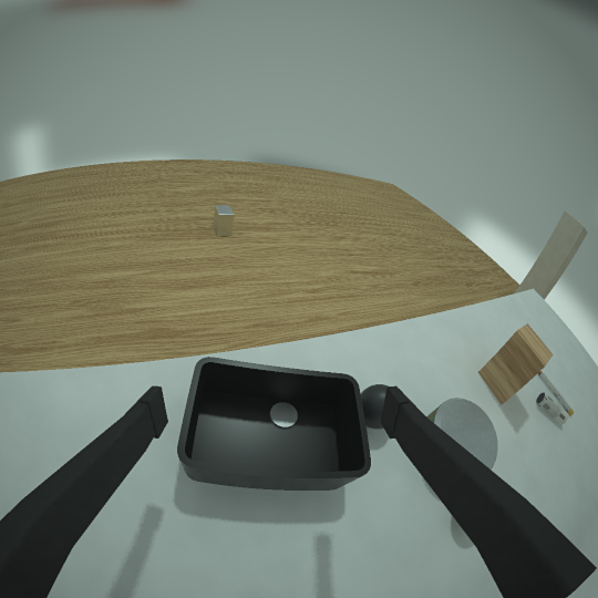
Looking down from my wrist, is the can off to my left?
no

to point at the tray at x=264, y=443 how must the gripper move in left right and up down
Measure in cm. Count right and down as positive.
(-0.8, +6.9)

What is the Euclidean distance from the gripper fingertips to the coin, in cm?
9.8

